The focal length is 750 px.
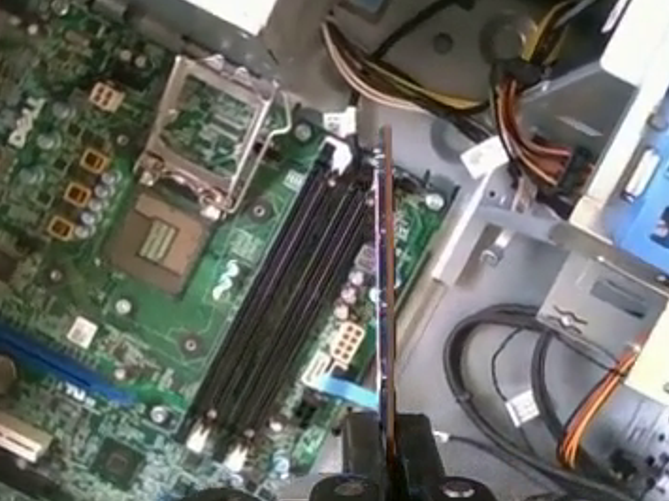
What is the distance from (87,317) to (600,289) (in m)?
0.242

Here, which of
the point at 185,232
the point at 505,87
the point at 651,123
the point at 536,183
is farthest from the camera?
the point at 185,232

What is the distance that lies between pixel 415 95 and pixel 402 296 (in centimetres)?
9.9

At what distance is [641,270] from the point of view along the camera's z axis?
0.231 m

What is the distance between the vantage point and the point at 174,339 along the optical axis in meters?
0.369

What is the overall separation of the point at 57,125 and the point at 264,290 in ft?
0.423

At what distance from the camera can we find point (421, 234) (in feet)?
1.188

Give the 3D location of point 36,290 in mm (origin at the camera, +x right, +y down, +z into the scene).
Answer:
(-147, 20, 368)

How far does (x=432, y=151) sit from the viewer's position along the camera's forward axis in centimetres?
36.8

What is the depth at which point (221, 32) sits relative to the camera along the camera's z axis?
258 millimetres

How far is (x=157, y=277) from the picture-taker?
0.364m

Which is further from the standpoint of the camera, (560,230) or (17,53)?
(17,53)

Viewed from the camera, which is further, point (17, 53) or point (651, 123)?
point (17, 53)

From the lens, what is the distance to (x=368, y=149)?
14.32 inches

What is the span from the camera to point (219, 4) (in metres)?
0.214

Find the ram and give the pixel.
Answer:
(385, 272)

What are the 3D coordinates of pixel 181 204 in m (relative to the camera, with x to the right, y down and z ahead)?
(-0.074, -0.023, 0.362)

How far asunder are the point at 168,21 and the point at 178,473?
21.9cm
